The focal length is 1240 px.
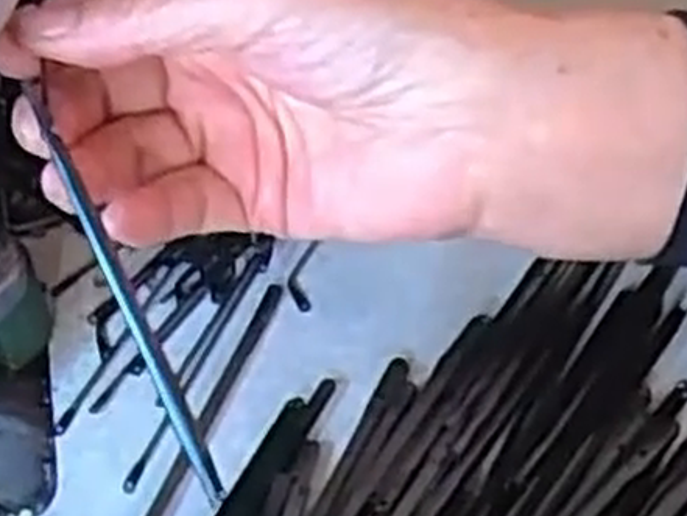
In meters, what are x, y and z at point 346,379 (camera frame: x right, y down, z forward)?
(0.001, 0.031, 0.314)

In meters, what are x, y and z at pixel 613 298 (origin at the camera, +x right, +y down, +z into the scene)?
(0.070, 0.011, 0.326)

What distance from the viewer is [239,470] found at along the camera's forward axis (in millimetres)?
295

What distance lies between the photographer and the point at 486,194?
0.28 metres

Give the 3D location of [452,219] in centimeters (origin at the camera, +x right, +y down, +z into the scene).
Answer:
(2.5, -0.9, 28.9)

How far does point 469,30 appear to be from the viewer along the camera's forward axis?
269mm

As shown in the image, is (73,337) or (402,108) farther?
(73,337)

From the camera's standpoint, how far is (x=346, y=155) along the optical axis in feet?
0.96

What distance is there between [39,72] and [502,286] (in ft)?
0.43

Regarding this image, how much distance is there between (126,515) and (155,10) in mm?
117

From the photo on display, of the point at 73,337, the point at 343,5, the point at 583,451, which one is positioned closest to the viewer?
the point at 343,5

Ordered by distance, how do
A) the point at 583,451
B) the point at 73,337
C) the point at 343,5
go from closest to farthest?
the point at 343,5
the point at 583,451
the point at 73,337

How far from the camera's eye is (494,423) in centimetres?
29.9

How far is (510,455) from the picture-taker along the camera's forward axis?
0.29 meters

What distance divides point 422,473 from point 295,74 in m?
0.10

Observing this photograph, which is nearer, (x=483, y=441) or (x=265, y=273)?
(x=483, y=441)

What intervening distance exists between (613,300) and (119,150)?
0.13 metres

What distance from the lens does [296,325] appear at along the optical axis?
1.077 ft

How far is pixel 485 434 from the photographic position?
0.971 ft

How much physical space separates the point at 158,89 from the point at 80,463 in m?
0.10

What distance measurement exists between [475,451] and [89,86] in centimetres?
12.6

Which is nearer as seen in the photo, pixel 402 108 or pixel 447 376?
pixel 402 108

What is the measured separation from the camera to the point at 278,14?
10.56 inches
